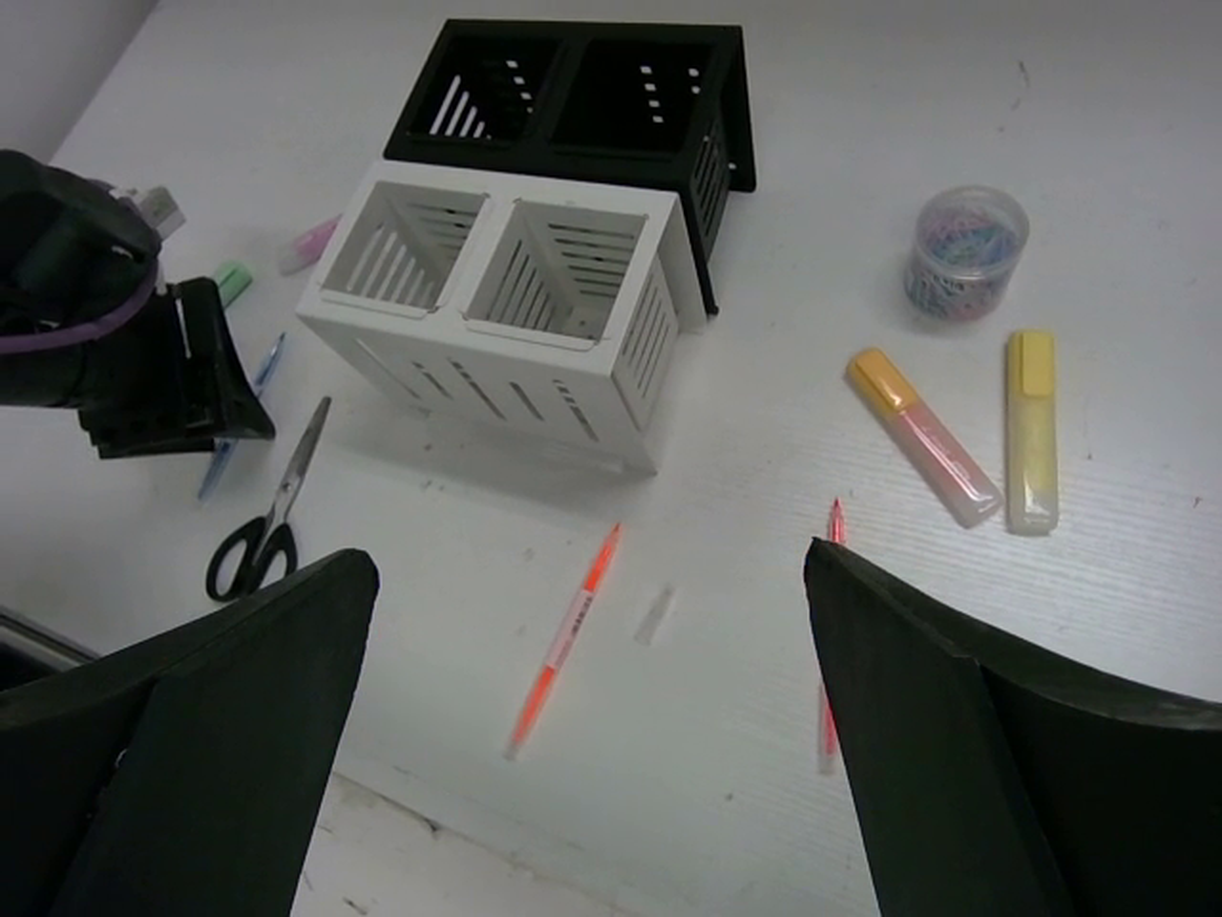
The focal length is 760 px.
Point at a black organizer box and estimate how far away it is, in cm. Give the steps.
Position in the image: (613, 104)
Opposite edges: (442, 34), (755, 185)
Size in pixels = √((755 − 442)² + (185 − 34)²) = 348 px
Actual size ≈ 22.0 cm
Distance from the camera = focal length × actual size ÷ size in pixels = 760 × 22.0 ÷ 348 = 48.0 cm
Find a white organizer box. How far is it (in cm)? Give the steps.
Position in the image: (520, 304)
Opposite edges: (474, 419), (537, 179)
Size in pixels = √((537 − 474)² + (419 − 179)²) = 248 px
Actual size ≈ 14.7 cm
Distance from the camera = focal length × actual size ÷ size in pixels = 760 × 14.7 ÷ 248 = 45.0 cm
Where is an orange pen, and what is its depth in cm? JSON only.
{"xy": [583, 600], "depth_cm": 44.5}
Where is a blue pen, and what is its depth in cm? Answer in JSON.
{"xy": [270, 363], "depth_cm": 56.5}
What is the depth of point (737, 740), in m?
0.402
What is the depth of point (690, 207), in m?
0.396
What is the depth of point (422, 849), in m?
0.418
